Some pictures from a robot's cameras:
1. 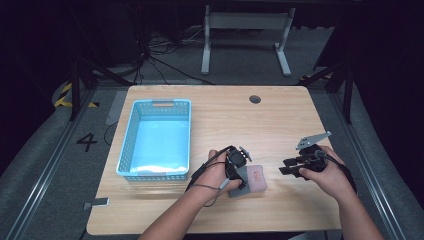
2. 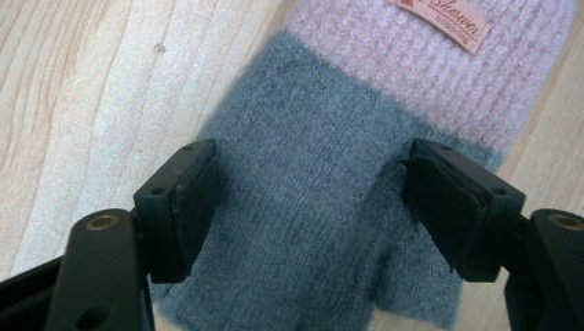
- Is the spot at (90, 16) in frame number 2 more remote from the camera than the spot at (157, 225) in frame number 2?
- Yep
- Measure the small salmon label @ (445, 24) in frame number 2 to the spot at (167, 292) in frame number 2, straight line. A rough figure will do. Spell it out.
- Fourteen centimetres
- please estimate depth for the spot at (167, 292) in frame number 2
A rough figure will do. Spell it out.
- Ten centimetres
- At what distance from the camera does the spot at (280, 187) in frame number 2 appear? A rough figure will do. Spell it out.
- Ten centimetres
